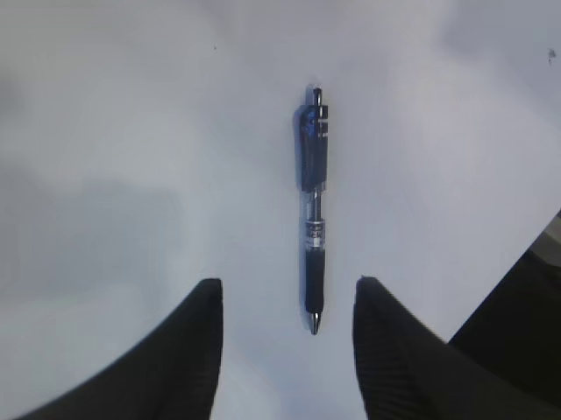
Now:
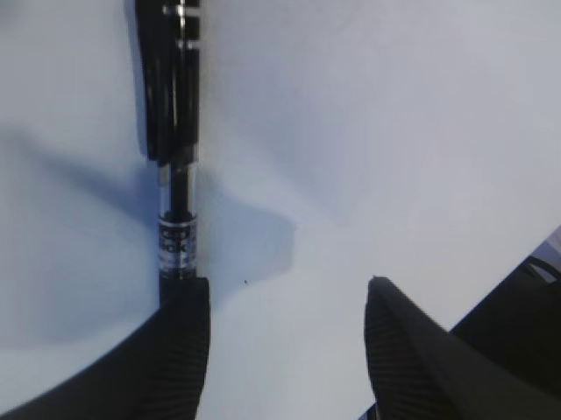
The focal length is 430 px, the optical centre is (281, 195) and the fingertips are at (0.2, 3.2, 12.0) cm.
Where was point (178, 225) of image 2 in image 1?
[317, 222]
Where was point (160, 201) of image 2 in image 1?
[307, 211]
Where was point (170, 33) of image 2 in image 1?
[314, 130]
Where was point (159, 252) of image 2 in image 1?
[306, 238]
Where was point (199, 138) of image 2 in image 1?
[326, 178]
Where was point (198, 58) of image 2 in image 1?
[327, 140]
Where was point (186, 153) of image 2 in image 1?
[320, 186]
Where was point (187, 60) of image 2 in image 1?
[322, 142]
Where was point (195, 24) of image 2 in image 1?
[326, 126]
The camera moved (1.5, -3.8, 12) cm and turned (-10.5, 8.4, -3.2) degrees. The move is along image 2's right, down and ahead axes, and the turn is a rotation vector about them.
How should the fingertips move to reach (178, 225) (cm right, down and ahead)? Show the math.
Same point in image 1: (317, 222)
Lens distortion: small
Corrected for the turn = (317, 222) rotated by (10.5, -8.4, 3.2) degrees = (254, 143)
Disparity in y = 143 - 225 = -82 px
Pixels from centre = 143 - 195 = -52 px
Depth = (focal length * move down - pixels from centre * move ahead) / disparity = (430 * (-3.8) - (-52) * 12) / (-82) = (-1634 - (-624)) / (-82) = -1010 / (-82) = 12.3 cm
Right of the camera = (x - centre x) * depth / focal length = (178 - 281) * 12.3 / 430 = -2.9 cm
Down from the camera = (y - centre y) * depth / focal length = (225 - 195) * 12.3 / 430 = 0.9 cm
Offset = (right, down, depth) - fingertips = (-2.9, 0.9, 12.3) - (0.2, 3.2, 12.0) = (-3.1, -2.3, 0.3) cm
Would closing now pinch that exact spot? no
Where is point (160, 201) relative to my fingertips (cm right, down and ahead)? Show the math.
Same point in image 1: (307, 211)
Lens distortion: small
Corrected for the turn = (307, 211) rotated by (10.5, -8.4, 3.2) degrees = (245, 131)
Disparity in x = 245 - 160 = 85 px
Pixels from centre = 245 - 281 = -36 px
Depth = (focal length * move right - pixels from centre * move ahead) / disparity = (430 * 1.5 - (-36) * 12) / 85 = (645 - (-432)) / 85 = 1077 / 85 = 12.7 cm
Right of the camera = (x - centre x) * depth / focal length = (160 - 281) * 12.7 / 430 = -3.6 cm
Down from the camera = (y - centre y) * depth / focal length = (201 - 195) * 12.7 / 430 = 0.2 cm
Offset = (right, down, depth) - fingertips = (-3.6, 0.2, 12.7) - (0.2, 3.2, 12.0) = (-3.8, -3.0, 0.7) cm
Would closing now pinch that exact spot? no
